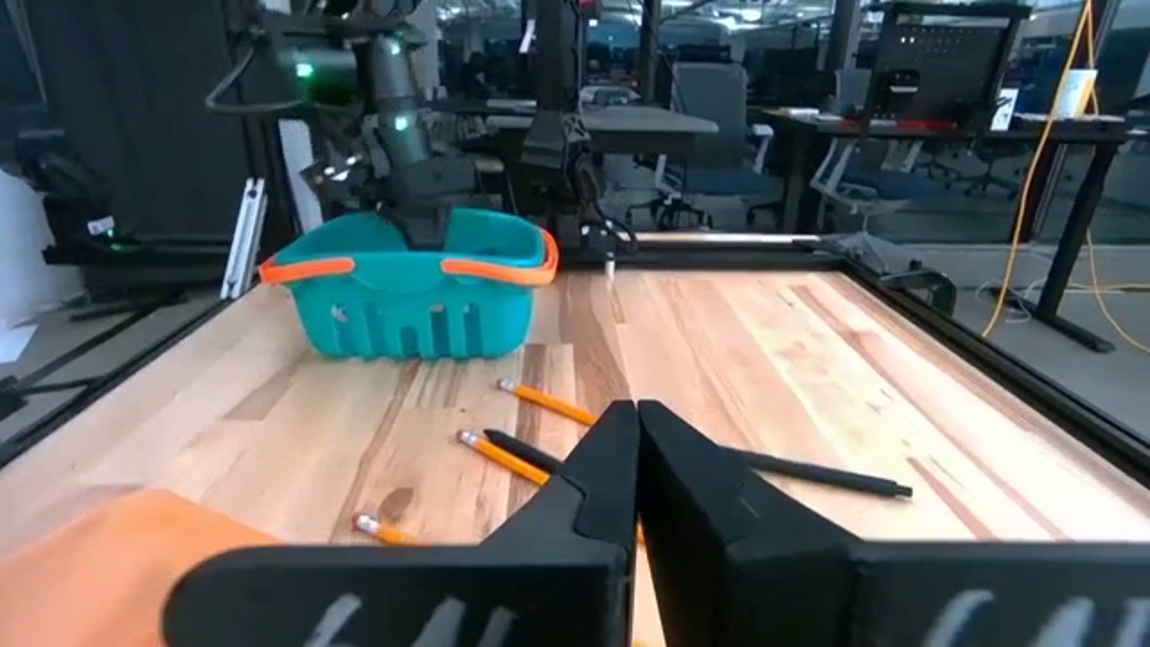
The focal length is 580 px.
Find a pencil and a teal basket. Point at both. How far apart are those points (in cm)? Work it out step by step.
Pencil: at (525, 392), depth ≈ 46.0 cm
Teal basket: at (392, 302), depth ≈ 46.1 cm
Difference in the image plane ≈ 12.7 cm
Depth difference = 46.1 - 46.0 = 0.1 cm
Straight-line distance = √(difference in the image plane² + depth difference²) = √(12.7² + 0.1²) = 12.7 cm
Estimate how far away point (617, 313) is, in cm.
61.9
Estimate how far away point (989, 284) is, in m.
3.250
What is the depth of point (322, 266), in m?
0.439
